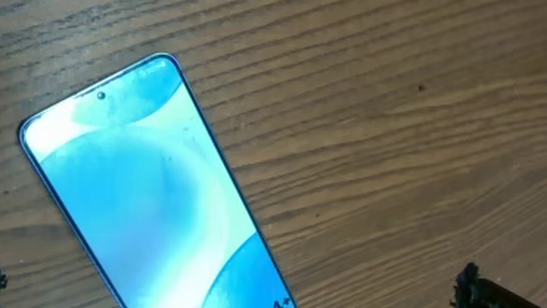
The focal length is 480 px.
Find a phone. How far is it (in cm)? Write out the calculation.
Pixel: (120, 143)
Endpoints: (95, 266), (240, 192)
Apparent span = √((240 - 95)² + (266 - 192)²) = 163 px
Real span ≈ 7.4 cm
Depth = focal length × real span / apparent span = 480 × 7.4 / 163 = 21.8 cm
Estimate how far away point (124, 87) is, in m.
0.209
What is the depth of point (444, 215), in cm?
31.4
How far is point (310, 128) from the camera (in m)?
0.264
